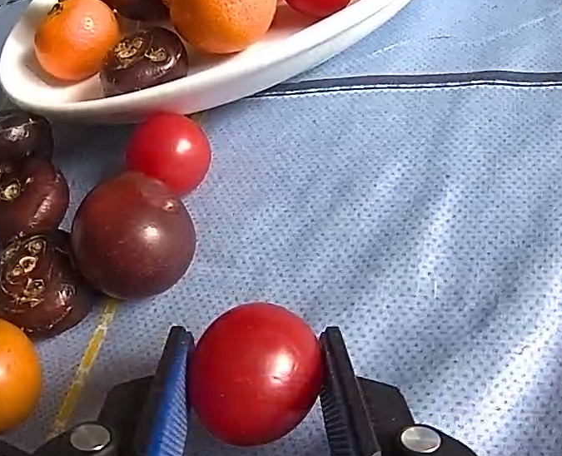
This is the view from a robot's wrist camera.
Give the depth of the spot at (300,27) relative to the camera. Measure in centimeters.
Roughly 21.2 centimeters from the viewpoint.
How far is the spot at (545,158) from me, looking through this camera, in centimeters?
The depth is 14.8 centimeters.
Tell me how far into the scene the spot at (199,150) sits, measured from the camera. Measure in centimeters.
Somewhere near 17.2 centimeters.
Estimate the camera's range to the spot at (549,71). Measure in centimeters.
The spot at (549,71) sits about 16.7 centimeters away.
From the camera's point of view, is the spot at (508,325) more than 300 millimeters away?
Nope.
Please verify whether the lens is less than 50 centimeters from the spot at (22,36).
Yep.
